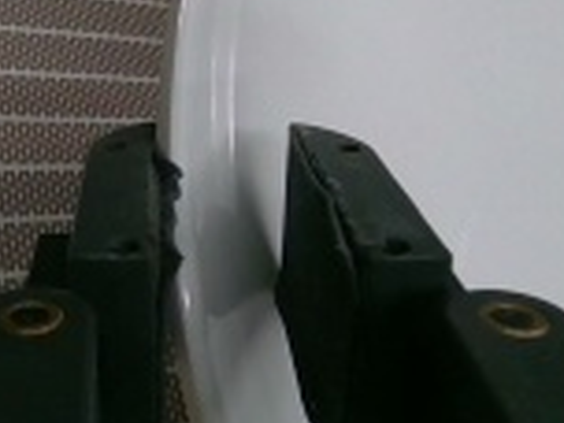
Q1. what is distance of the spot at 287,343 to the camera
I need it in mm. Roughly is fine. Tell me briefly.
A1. Maybe 104 mm.

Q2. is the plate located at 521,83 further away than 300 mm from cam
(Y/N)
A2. N

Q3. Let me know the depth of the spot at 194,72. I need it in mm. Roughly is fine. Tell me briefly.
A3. 100 mm.

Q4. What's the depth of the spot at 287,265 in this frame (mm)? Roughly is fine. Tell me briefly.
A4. Depth: 101 mm.

